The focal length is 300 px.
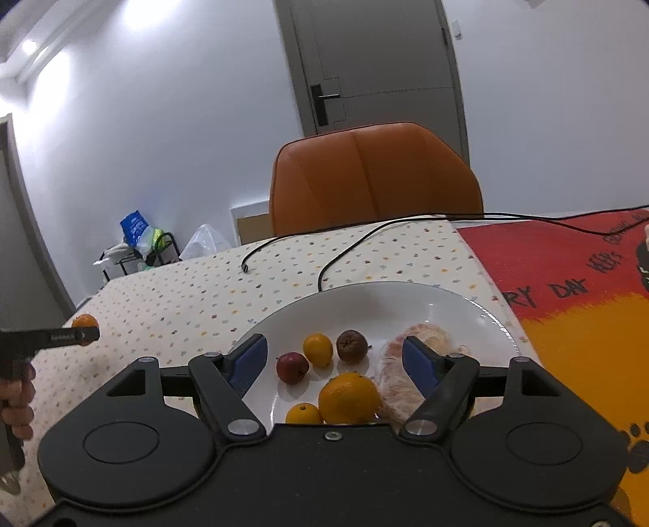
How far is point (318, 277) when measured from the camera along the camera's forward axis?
37.4cm

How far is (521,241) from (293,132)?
1421 mm

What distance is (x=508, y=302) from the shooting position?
0.262 metres

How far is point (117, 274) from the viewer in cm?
186.8

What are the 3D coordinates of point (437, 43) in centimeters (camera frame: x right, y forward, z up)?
(54.9, 121.4, 119.1)

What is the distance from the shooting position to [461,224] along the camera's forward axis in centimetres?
43.6

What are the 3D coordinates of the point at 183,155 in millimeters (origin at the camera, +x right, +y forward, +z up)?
(-896, 1567, 673)

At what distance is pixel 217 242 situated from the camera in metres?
1.626

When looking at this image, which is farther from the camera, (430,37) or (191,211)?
(191,211)

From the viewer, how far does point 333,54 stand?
1.290 metres

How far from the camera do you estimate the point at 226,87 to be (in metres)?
1.382

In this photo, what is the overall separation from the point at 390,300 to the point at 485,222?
0.276 m

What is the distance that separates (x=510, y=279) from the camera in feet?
0.956

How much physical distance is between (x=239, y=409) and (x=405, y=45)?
1.724 meters

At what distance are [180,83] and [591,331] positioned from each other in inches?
77.84

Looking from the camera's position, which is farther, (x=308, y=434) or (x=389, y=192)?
(x=389, y=192)

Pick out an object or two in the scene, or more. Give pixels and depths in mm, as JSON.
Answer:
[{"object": "brown fruit", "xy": [351, 345], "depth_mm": 222}, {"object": "white plate", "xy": [389, 302], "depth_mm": 255}, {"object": "orange chair", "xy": [373, 178], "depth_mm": 647}, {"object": "dark red fruit", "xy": [291, 367], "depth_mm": 215}]

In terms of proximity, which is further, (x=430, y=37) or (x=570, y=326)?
(x=430, y=37)
